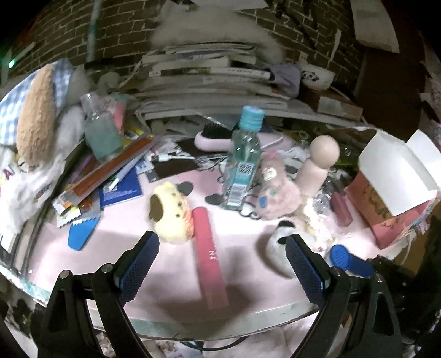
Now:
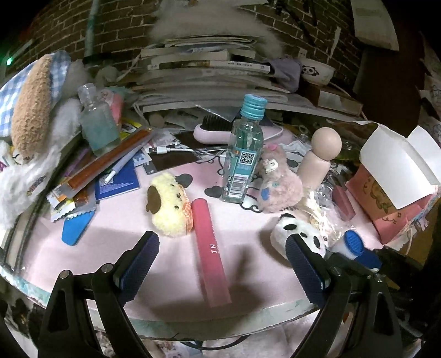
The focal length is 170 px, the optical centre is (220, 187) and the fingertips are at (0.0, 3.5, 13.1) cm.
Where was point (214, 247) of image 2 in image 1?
[213, 254]
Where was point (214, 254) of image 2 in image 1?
[213, 260]
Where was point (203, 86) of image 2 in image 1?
[204, 93]
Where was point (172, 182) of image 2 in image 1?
[173, 191]
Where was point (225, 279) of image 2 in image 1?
[223, 283]
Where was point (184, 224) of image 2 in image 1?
[185, 231]
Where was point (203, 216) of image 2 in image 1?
[203, 224]
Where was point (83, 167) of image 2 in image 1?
[87, 175]
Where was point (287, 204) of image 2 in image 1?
[284, 211]
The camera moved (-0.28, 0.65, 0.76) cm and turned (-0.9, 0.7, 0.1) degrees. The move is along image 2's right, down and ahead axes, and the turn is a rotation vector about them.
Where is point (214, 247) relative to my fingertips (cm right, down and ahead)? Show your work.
In image 1: (213, 254)
Lens distortion: small
With the camera's turn undone = (213, 254) rotated by (0.9, -0.7, -0.1) degrees = (211, 251)
Disparity in y = 251 - 247 = 4 px, too small to triangulate
Depth by eye ≈ 13.3 cm
Right of the camera ≈ -0.5 cm
Down from the camera ≈ 4.9 cm
From the fingertips = (right, down, depth) - fingertips = (-0.5, 4.9, 13.3) - (0.0, 3.5, 13.1) = (-0.5, 1.4, 0.2) cm
If I closed now, would that point be between the fingertips? maybe
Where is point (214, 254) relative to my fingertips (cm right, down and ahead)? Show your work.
In image 1: (213, 260)
Lens distortion: small
With the camera's turn undone = (213, 260) rotated by (0.9, -0.7, -0.1) degrees = (211, 257)
Disparity in x = 211 - 214 = -3 px, too small to triangulate
Depth by eye ≈ 12.8 cm
Right of the camera ≈ -0.5 cm
Down from the camera ≈ 5.3 cm
From the fingertips = (right, down, depth) - fingertips = (-0.5, 5.3, 12.8) - (0.0, 3.5, 13.1) = (-0.5, 1.8, -0.3) cm
If I closed now, would that point be between the fingertips? maybe
